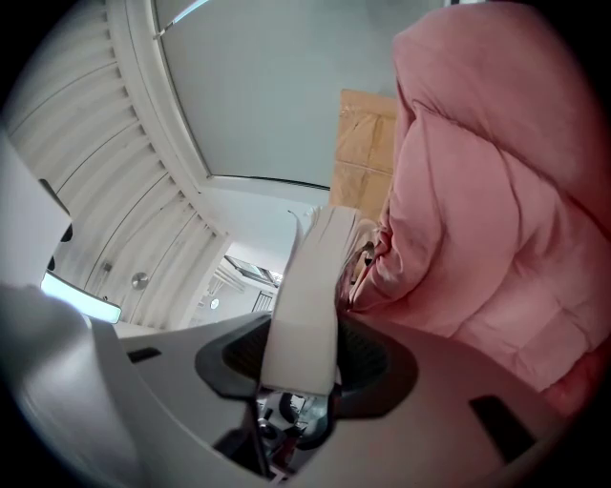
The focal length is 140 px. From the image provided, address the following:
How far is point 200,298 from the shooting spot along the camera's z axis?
1.789 m

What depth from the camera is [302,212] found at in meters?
1.220

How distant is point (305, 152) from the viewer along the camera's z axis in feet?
3.192

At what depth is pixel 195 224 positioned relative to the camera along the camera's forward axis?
174.1cm

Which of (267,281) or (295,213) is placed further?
(267,281)

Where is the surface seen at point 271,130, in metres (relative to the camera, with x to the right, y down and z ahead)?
(-0.245, -0.804, 0.869)

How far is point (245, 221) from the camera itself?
1654 mm

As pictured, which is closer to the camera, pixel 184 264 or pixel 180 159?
pixel 180 159

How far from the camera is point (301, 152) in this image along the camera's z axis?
0.981 metres

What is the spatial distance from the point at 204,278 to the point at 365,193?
2.396 meters

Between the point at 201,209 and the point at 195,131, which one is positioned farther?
the point at 201,209

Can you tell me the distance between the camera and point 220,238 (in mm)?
2251

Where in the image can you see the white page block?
[310, 296]

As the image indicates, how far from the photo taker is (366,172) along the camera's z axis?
0.697 metres

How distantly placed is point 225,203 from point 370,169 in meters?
1.474

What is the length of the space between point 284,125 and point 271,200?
1.996 feet

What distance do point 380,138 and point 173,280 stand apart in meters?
2.504

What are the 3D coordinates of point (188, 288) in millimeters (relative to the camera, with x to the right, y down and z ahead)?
(-1722, 689, 1720)
